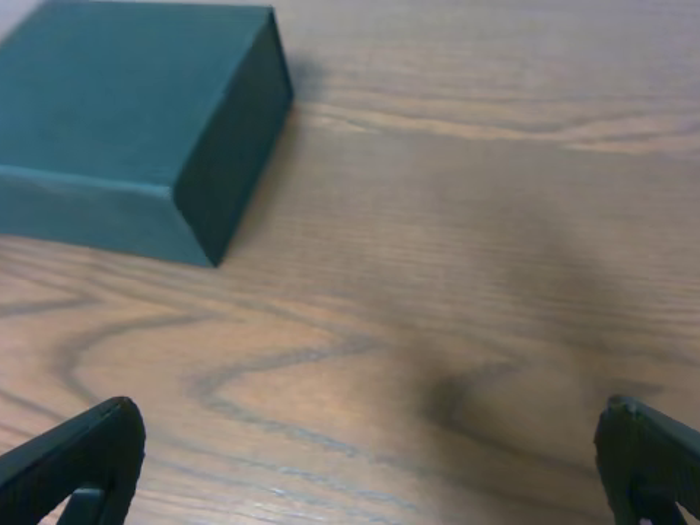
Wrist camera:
Q: Depth of the point at (511, 457) from the viewer?
a) 9.7 in
b) 2.2 in
c) 4.6 in
d) 20.6 in
A: a
Q: The point at (518, 145) vs the point at (661, 356): is the first one nearer the camera?
a) Yes
b) No
A: b
Q: 5 in: is the point at (261, 486) farther than that from the camera?
a) Yes
b) No
A: a
Q: depth from camera for the point at (185, 492)
a) 22.3 in
b) 15.0 in
c) 10.0 in
d) 33.3 in
A: c
